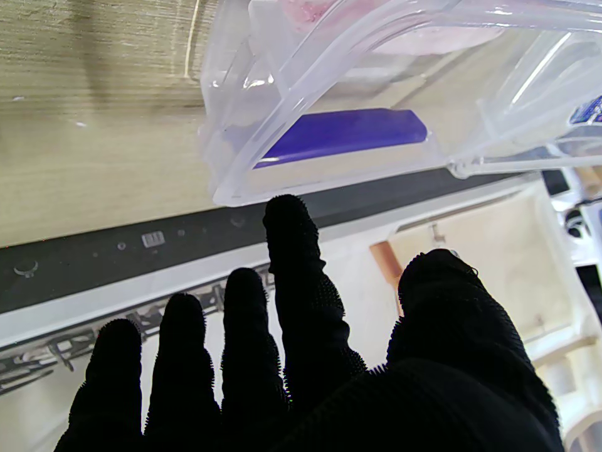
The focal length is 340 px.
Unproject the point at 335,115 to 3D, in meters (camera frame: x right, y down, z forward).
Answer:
(0.024, -0.080, 0.252)

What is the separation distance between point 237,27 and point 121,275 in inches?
13.62

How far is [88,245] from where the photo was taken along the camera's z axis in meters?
0.389

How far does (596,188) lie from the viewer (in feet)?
4.177

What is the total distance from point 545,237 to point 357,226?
522 millimetres

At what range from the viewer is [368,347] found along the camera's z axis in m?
0.577

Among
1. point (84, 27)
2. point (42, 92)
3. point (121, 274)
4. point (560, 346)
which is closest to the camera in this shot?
point (84, 27)

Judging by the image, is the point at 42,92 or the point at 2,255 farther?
the point at 2,255

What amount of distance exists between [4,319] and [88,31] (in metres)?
0.343

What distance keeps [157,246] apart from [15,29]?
0.346 meters

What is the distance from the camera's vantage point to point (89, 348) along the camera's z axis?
353 millimetres

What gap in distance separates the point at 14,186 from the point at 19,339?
0.196 meters

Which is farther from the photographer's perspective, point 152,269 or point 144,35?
point 152,269

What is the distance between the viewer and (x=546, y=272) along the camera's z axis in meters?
0.841

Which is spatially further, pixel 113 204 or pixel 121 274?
pixel 121 274

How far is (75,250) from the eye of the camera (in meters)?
0.380

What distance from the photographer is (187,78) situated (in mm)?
174

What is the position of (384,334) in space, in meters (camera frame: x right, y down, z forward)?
(0.141, 0.188, 0.604)

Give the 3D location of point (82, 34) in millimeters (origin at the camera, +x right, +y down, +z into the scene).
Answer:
(-84, -74, 125)

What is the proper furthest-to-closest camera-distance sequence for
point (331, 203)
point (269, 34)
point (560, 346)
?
1. point (560, 346)
2. point (331, 203)
3. point (269, 34)

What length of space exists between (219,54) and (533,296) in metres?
0.894

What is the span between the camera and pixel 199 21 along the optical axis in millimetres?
140

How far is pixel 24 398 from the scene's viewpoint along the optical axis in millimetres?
309
